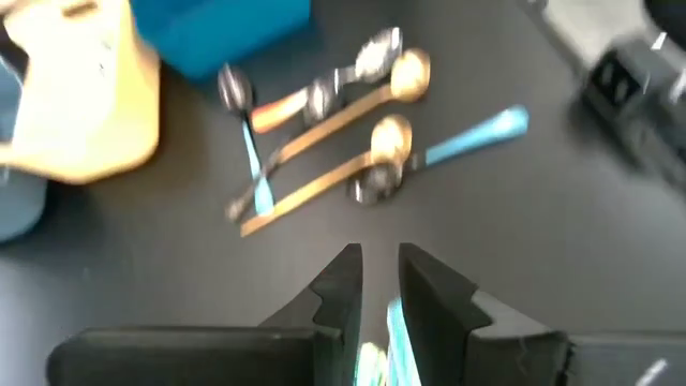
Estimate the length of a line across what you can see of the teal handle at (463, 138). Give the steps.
Actual size ~ 9.3 cm
Edges: (426, 151), (527, 117)
Size in the image = sqrt((527 - 426)**2 + (151 - 117)**2) = 107 px
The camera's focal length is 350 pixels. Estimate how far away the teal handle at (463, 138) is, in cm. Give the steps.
Distance = focal length * actual size / size in the image = 350 * 9.3 / 107 = 30.4 cm
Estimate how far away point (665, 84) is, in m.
0.242
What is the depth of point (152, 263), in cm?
32.6
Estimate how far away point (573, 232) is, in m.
0.265
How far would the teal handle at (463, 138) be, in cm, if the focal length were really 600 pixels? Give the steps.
Distance = focal length * actual size / size in the image = 600 * 9.3 / 107 = 52.1 cm
